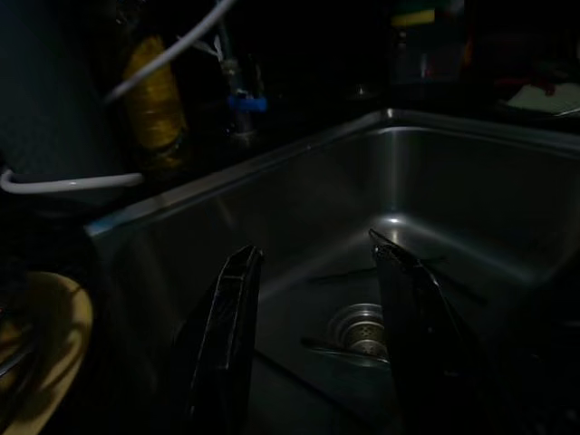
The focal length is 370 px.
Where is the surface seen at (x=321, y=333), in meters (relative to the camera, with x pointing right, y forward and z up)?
(0.040, 0.510, -0.170)

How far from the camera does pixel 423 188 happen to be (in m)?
0.61

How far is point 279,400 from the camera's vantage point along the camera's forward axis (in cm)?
43.0

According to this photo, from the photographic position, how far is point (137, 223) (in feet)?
1.45

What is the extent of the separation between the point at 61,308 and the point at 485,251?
558mm

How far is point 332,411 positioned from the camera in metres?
0.41

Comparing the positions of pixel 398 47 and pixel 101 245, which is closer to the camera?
pixel 101 245

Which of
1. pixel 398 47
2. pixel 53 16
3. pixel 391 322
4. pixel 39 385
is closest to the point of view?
pixel 391 322

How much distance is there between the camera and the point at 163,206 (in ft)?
1.53

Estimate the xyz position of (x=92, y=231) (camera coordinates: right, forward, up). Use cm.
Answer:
(-23.1, 42.4, -2.3)

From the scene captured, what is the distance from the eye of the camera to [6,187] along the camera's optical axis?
14.69 inches

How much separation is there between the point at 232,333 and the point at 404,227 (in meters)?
0.61

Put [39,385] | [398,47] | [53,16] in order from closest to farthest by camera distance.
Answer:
[39,385]
[53,16]
[398,47]

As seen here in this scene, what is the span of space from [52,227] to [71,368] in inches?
10.83

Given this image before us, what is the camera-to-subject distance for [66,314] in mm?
224

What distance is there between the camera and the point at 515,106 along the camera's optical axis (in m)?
0.50

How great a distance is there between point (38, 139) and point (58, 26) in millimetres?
110

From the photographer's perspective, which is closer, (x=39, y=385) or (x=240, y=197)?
(x=39, y=385)

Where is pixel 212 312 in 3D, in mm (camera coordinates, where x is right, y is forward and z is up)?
(-17, 76, -21)

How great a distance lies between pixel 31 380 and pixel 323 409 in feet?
1.05

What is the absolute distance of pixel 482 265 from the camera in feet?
1.84

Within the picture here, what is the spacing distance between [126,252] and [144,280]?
0.04m

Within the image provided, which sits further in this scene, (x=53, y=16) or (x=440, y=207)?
(x=440, y=207)
